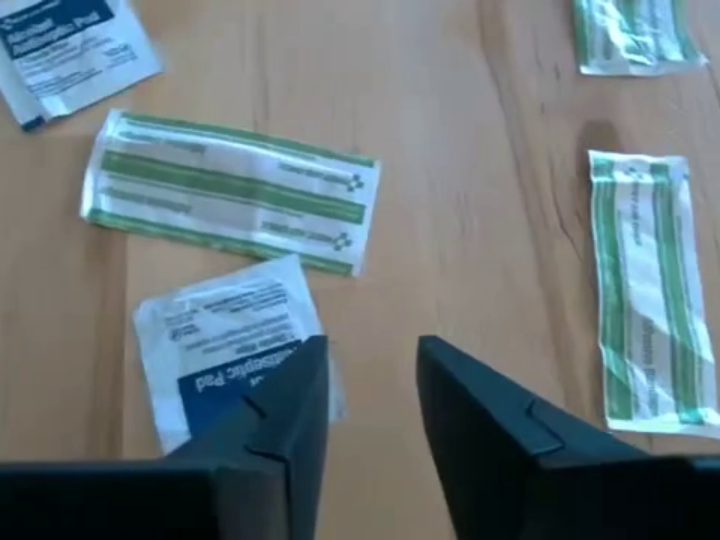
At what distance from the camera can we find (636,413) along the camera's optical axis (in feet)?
0.48

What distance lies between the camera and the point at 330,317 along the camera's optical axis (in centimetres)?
14.6

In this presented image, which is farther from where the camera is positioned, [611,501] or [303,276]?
[303,276]

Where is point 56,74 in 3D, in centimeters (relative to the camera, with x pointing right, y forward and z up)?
(-10.3, 15.8, 6.6)

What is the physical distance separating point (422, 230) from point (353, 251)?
0.90 inches

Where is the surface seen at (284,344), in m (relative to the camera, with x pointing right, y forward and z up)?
(-0.022, 0.142, -0.022)

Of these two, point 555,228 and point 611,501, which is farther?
point 555,228

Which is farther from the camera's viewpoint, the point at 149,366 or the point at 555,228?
the point at 555,228

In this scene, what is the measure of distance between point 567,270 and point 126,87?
0.16m

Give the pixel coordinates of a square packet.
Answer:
(219, 353)

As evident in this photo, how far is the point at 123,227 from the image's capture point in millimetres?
147

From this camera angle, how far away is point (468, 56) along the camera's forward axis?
0.17 meters

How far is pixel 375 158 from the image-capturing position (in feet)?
0.52

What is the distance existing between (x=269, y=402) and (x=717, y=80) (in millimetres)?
197

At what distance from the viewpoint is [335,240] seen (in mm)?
152

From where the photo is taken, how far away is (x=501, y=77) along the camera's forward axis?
17.2 cm

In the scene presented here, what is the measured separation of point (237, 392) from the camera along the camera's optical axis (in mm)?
138

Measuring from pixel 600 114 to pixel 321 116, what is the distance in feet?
0.31
